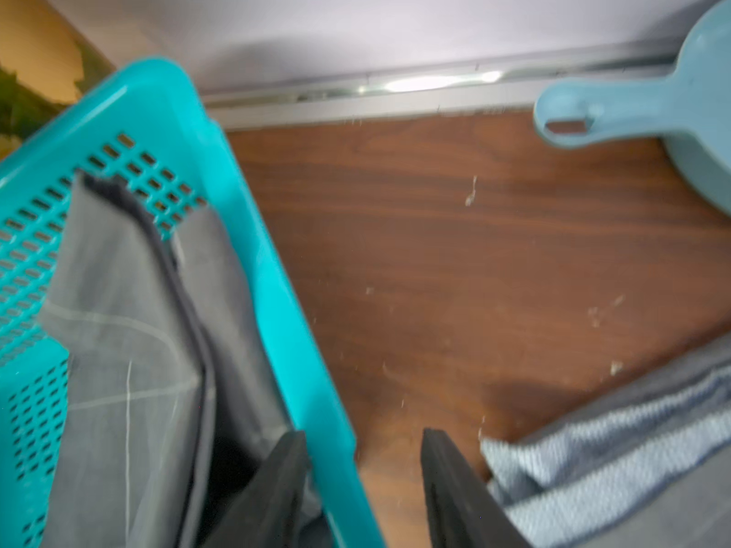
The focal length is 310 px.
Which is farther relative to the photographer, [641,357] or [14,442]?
[14,442]

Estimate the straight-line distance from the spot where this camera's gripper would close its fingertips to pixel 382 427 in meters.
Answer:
0.102

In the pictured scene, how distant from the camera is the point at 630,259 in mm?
188

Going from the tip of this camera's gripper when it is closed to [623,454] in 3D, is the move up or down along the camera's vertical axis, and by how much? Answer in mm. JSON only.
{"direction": "down", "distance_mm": 30}

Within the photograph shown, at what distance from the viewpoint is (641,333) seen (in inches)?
7.11

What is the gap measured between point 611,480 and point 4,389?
0.411 metres

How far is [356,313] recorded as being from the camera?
20.6cm

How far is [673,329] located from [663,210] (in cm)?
6.4

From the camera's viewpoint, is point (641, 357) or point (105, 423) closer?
point (105, 423)

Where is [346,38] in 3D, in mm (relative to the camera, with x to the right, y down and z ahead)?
(-15, -157, 220)

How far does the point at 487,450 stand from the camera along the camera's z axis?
17.4 cm

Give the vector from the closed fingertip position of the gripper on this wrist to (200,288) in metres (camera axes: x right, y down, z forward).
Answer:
(-0.054, -0.046, 0.014)

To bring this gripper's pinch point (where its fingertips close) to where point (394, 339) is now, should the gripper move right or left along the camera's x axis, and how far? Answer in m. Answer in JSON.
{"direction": "right", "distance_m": 0.025}

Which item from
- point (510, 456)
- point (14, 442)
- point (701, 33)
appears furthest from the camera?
point (14, 442)

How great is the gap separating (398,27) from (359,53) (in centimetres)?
3.3

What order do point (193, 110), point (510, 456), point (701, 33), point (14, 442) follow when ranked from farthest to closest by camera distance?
point (14, 442) > point (701, 33) > point (510, 456) > point (193, 110)

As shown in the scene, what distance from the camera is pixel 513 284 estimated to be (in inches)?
7.68

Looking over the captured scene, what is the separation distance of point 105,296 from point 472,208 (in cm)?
20.5

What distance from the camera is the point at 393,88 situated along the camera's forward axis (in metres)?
0.242

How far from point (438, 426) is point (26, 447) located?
0.982 feet

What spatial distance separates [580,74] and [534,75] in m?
0.030

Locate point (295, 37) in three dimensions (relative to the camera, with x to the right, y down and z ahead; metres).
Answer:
(-0.051, -0.160, 0.220)

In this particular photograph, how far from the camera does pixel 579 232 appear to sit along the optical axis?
0.641 feet

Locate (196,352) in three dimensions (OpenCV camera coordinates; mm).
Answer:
(-62, 27, 107)

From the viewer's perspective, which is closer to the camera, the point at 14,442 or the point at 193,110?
the point at 193,110

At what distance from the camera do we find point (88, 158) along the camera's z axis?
15.1cm

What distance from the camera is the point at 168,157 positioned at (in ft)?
0.550
